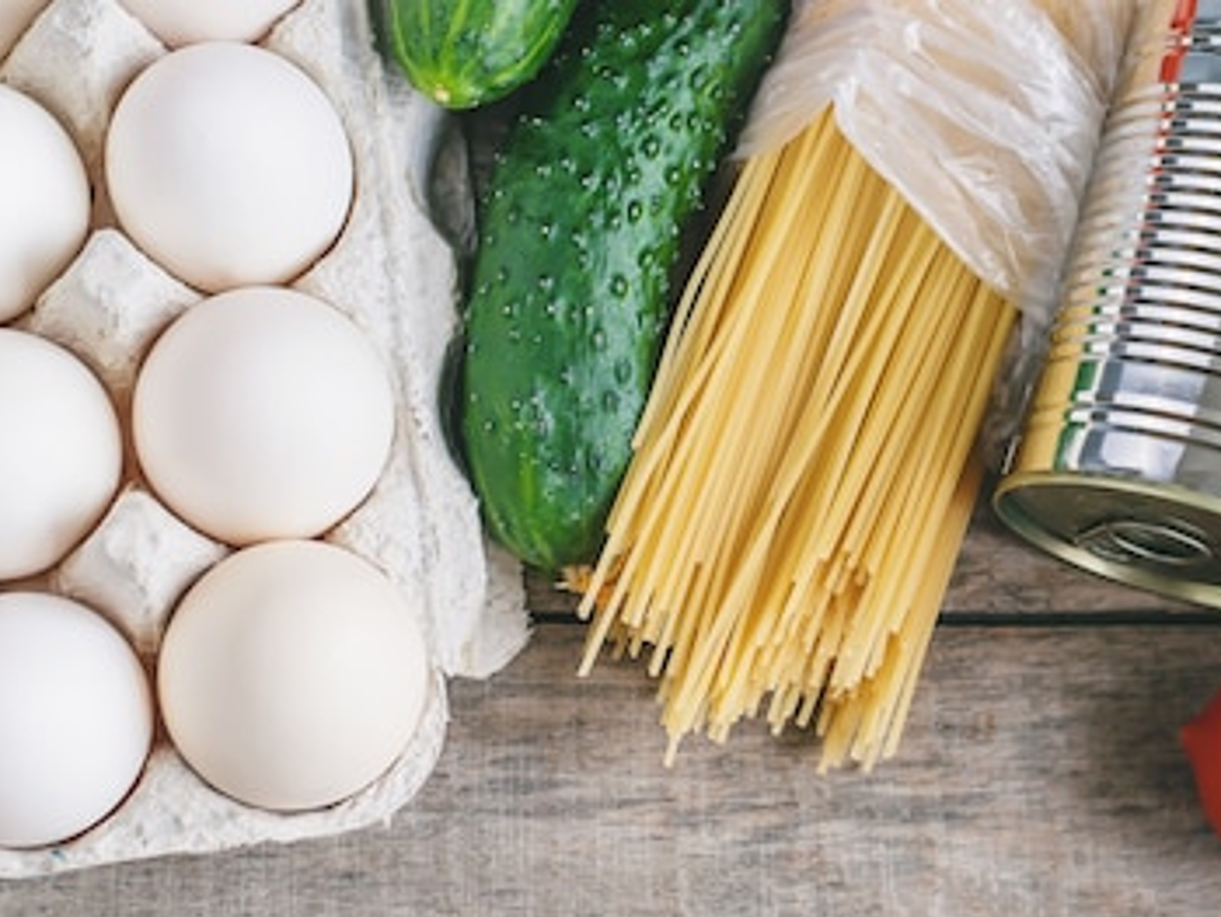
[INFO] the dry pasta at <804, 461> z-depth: 614 millimetres.
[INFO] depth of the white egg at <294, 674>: 558 millimetres.
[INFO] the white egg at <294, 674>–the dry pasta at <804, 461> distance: 106 millimetres.
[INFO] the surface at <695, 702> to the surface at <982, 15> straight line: 141 millimetres.
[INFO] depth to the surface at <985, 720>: 648 millimetres.
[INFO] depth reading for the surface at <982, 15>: 624 millimetres.
